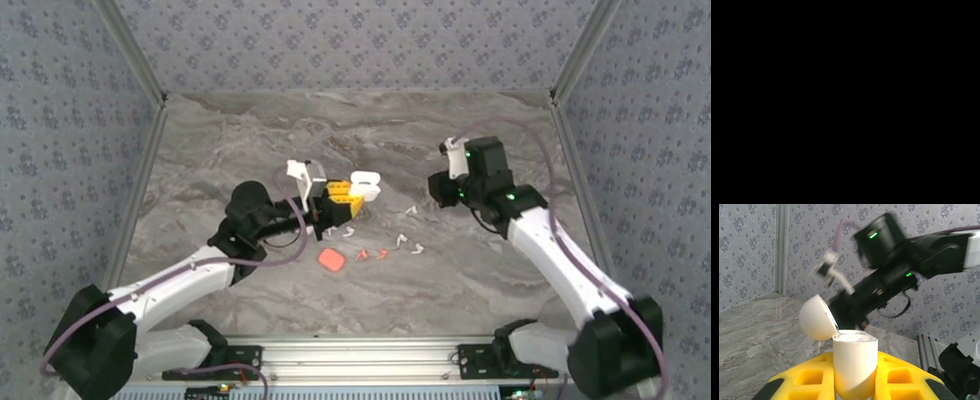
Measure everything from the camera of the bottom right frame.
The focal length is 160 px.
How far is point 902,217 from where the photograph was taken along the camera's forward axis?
0.60m

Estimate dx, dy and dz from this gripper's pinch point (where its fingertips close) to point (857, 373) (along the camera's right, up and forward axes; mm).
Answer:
(1, 5, -26)

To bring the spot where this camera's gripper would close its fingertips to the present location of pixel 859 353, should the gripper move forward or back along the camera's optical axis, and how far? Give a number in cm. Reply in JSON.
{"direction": "back", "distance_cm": 2.6}

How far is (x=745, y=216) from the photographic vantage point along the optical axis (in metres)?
0.58

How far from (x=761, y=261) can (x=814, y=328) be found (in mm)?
762

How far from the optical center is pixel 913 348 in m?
0.60

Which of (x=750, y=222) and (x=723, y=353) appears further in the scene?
(x=750, y=222)

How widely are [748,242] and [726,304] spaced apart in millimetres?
253

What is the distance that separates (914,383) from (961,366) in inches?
14.97

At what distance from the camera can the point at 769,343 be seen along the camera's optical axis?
0.48 metres

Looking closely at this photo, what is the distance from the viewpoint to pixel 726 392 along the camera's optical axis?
1.079ft

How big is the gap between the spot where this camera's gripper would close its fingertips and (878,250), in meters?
0.19

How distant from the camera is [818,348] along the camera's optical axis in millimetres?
499

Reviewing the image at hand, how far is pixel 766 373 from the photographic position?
15.18 inches

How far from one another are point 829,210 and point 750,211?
295mm

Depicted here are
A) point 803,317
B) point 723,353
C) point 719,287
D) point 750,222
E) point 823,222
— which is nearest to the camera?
point 803,317

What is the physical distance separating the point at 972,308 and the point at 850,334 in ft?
2.36

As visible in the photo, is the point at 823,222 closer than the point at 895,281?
No

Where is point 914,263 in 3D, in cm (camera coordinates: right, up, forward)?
(9.8, 5.9, 24.5)

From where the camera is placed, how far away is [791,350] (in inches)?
18.52

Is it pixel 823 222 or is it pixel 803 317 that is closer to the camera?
pixel 803 317

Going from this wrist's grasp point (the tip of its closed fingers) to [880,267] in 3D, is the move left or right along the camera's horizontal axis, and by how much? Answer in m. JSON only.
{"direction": "right", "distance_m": 0.045}

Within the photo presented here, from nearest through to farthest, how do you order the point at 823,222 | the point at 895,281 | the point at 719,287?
the point at 895,281 → the point at 719,287 → the point at 823,222

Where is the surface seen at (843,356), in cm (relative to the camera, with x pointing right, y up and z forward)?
(-0.3, -2.3, 6.8)

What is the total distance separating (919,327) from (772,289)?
0.74 metres

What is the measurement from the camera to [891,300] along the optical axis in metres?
0.71

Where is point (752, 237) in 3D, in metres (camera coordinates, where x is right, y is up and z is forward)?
(-0.391, 0.258, 0.626)
